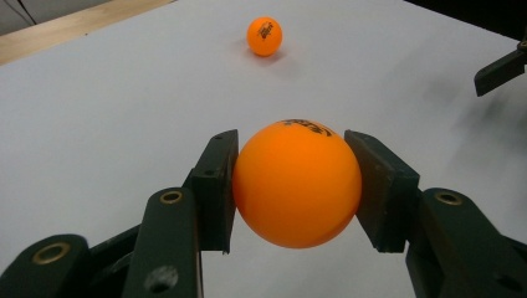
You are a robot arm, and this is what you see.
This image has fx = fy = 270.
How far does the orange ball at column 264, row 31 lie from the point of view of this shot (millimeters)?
Roughly 284 millimeters.
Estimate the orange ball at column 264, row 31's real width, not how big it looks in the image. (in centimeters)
Roughly 3.8 centimeters.
